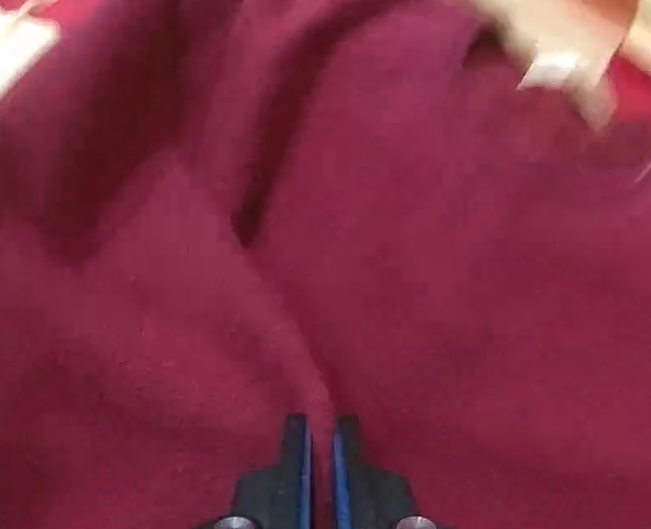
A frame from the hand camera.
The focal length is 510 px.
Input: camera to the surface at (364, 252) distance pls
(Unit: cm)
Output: Maybe 15.1 cm.
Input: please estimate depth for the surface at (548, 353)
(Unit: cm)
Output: About 12.7 cm from the camera.
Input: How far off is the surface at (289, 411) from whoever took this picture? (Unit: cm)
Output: About 12.0 cm from the camera.
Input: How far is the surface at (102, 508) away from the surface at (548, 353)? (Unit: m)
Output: 0.123 m
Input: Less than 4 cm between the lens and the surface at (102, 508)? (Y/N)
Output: N.
